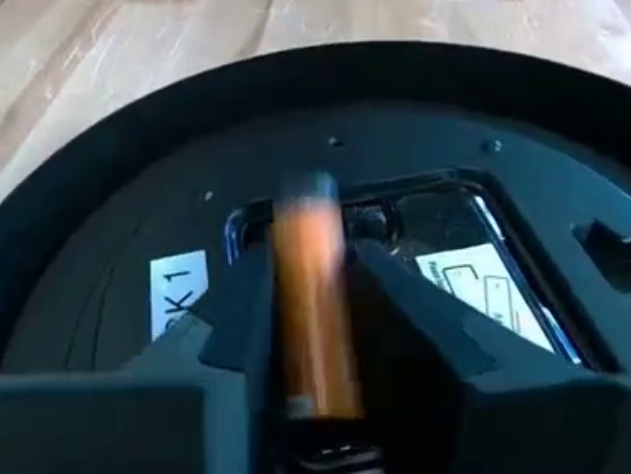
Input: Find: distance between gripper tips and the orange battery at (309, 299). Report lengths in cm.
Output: 1.4 cm
